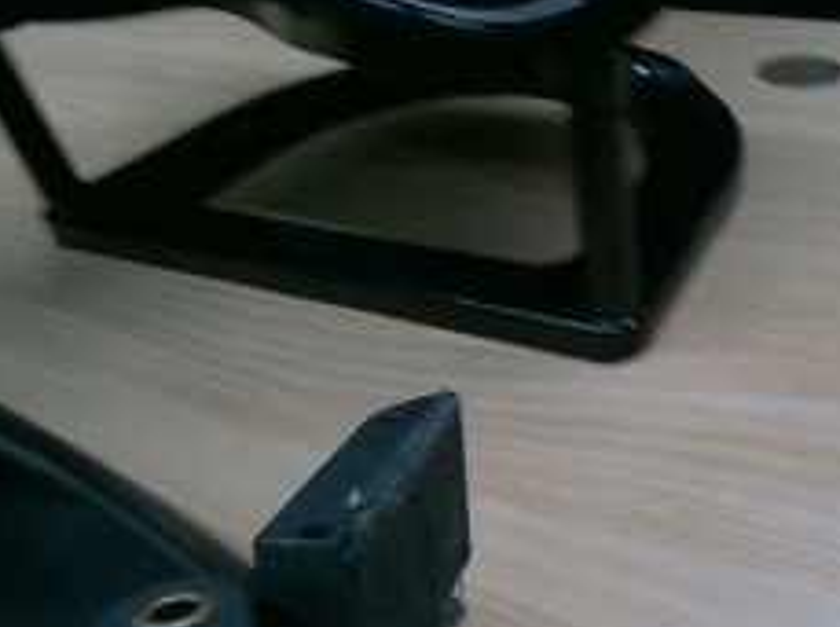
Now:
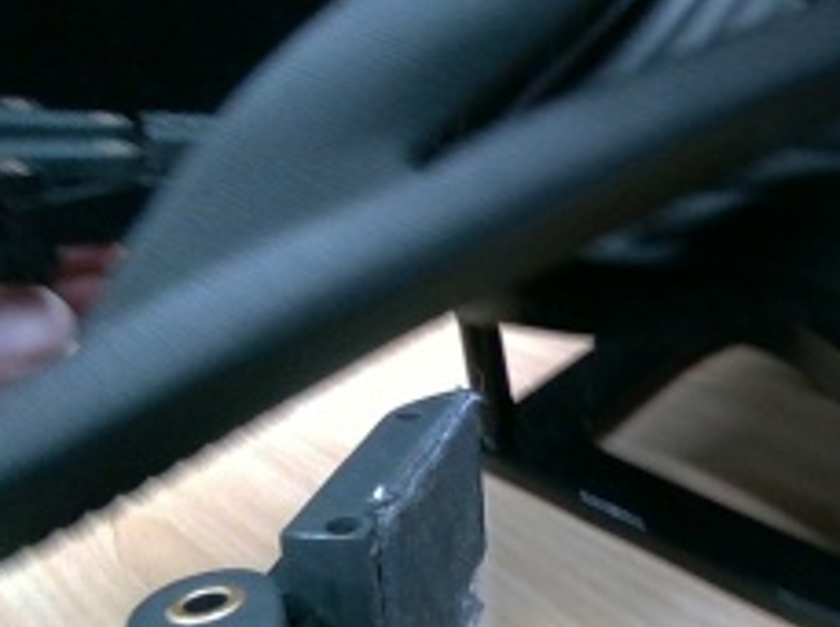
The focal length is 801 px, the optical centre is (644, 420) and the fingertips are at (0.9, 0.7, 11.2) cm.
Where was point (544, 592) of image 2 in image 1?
[110, 324]
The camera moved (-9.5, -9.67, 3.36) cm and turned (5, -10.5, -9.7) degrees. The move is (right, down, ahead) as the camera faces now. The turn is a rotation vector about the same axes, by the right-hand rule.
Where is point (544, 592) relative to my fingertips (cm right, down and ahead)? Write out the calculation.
Same point in image 1: (110, 324)
Lens distortion: small
Without the rotation = (110, 324) rotated by (-5, 10.5, 9.7) degrees = (319, 332)
Shift in y = 332 - 592 = -260 px
Pixels from centre = 332 - 420 = -88 px
Depth = (focal length × move down - pixels from centre × move ahead) / shift = (801 × (-9.67) - (-88) × 3.36) / (-260) = (-7745.67 - (-295.68)) / (-260) = -7449.99 / (-260) = 28.7 cm
Right of the camera = (x - centre x) × depth / focal length = (544 - 644) × 28.7 / 801 = -3.6 cm
Down from the camera = (y - centre y) × depth / focal length = (592 - 420) × 28.7 / 801 = 6.2 cm
From the fingertips = (right, down, depth) - fingertips = (-3.6, 6.2, 28.7) - (0.9, 0.7, 11.2) = (-4.5, 5.5, 17.5) cm
Would closing now pinch that exact spot? no
